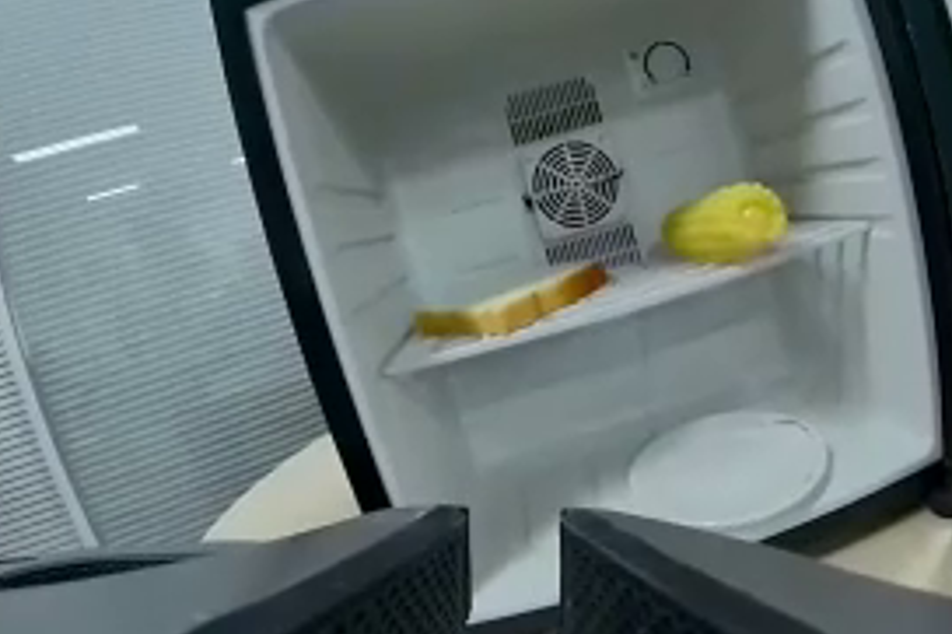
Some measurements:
the round fan grille measured width	82 millimeters
